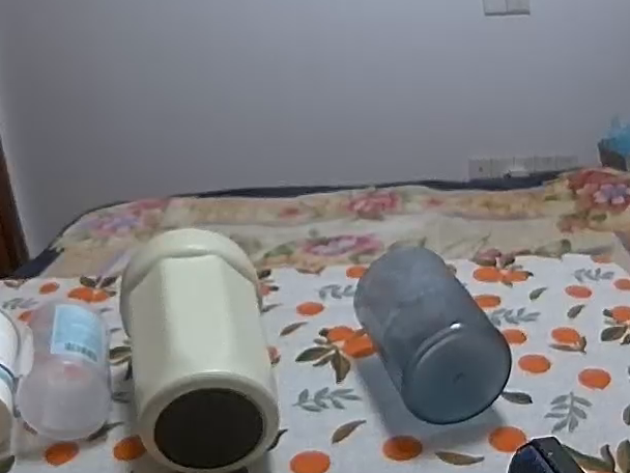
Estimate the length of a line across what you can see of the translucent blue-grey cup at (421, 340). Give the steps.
Actual size: about 5.9 cm
Edge pixels: (387, 367), (475, 301)
Apparent size = sqrt((475 - 387)^2 + (367 - 301)^2) = 110 px
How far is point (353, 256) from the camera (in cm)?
121.1
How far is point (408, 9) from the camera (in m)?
2.073
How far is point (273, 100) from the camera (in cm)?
228.0
